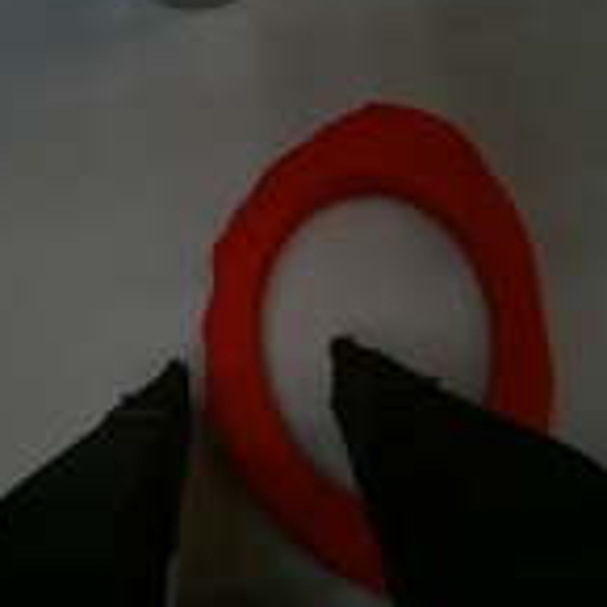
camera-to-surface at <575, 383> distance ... 5.8 inches
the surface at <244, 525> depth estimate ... 5.8 inches
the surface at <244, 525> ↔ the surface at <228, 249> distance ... 1.9 inches
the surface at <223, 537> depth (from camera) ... 5.8 inches
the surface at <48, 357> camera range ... 6.2 inches
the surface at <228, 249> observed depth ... 6.0 inches
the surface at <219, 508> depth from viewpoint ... 5.8 inches
